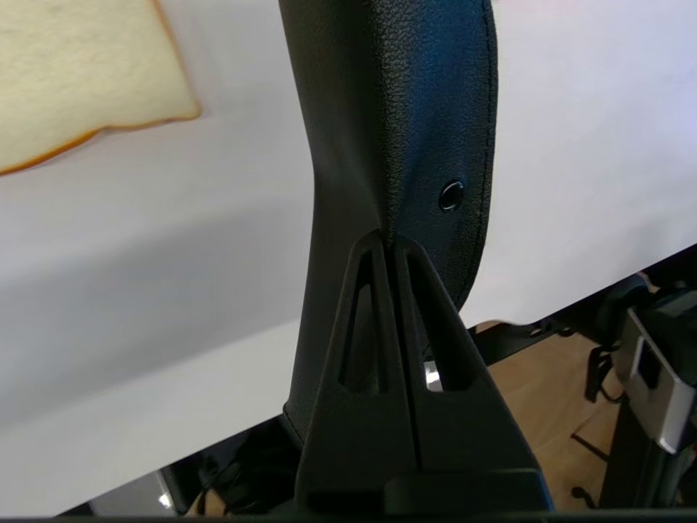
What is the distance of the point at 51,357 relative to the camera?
0.226 metres

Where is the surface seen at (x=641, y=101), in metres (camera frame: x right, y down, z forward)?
(0.233, -0.127, 0.367)

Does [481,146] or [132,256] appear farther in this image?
[132,256]

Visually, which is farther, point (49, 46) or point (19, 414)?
point (19, 414)

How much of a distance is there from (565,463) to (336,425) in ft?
7.797

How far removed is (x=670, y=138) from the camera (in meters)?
0.402

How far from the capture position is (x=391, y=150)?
4.28 inches

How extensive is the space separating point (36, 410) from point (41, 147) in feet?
0.433

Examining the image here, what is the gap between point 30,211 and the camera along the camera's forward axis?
0.202 m

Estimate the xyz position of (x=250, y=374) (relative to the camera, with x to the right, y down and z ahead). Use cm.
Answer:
(-5.8, 6.8, 28.1)

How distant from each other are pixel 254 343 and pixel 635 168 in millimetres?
346

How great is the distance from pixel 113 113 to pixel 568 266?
0.353m

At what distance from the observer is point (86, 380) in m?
0.237

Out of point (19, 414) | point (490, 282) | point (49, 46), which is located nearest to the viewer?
point (49, 46)

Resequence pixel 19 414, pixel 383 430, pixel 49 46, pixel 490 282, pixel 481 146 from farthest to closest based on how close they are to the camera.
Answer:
pixel 490 282
pixel 19 414
pixel 49 46
pixel 481 146
pixel 383 430

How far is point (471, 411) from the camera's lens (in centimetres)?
7.5

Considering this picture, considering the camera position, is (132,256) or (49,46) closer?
(49,46)

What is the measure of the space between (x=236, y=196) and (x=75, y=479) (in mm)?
176

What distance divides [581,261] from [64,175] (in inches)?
15.04

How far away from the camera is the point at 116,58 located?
182 mm

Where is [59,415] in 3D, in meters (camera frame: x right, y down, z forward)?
(-0.147, 0.078, 0.237)

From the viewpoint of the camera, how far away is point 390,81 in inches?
4.05

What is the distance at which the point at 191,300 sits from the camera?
24.9cm
